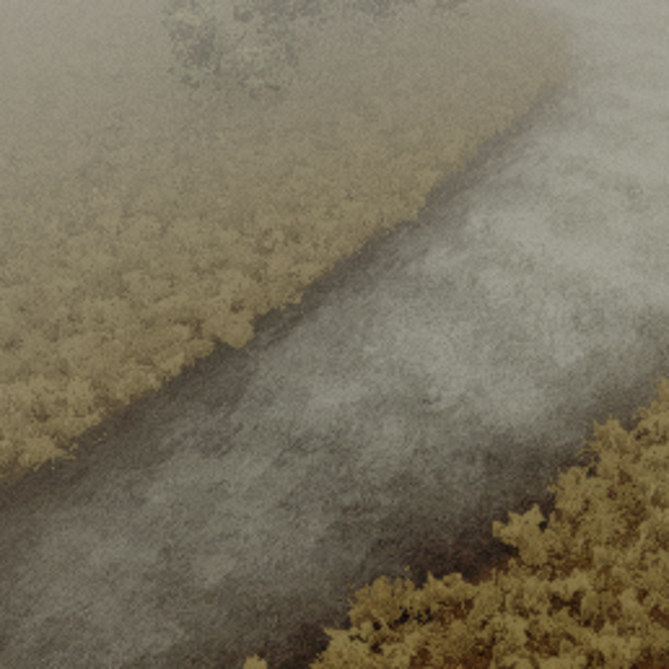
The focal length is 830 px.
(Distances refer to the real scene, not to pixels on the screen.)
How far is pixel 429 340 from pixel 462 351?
0.76m

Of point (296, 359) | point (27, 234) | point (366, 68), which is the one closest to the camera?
point (296, 359)

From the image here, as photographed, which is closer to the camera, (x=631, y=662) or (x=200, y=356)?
(x=631, y=662)

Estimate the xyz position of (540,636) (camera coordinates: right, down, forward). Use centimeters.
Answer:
(262, 375, 1043)

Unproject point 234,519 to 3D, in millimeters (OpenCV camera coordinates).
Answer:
(-1347, 2689, 13229)

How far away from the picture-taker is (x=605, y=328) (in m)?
15.5

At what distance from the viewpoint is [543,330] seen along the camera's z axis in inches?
621

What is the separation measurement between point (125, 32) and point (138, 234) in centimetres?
1885

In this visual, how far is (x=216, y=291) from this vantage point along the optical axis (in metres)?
18.3

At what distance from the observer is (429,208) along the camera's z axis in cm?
2037

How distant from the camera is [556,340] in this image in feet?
50.6

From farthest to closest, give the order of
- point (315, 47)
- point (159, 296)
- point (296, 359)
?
point (315, 47) > point (159, 296) > point (296, 359)

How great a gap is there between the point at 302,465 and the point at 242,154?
12037mm

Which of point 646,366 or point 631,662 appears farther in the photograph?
point 646,366

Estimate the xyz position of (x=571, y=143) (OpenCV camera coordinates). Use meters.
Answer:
(6.79, -5.49, 22.64)

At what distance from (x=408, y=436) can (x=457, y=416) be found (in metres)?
0.92

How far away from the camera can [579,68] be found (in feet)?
90.6

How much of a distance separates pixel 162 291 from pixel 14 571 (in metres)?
6.63

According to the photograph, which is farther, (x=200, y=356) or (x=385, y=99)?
(x=385, y=99)

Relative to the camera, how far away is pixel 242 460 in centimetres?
1425

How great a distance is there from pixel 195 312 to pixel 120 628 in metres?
6.83

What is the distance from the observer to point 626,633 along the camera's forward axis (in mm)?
10175

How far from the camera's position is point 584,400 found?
13867 mm
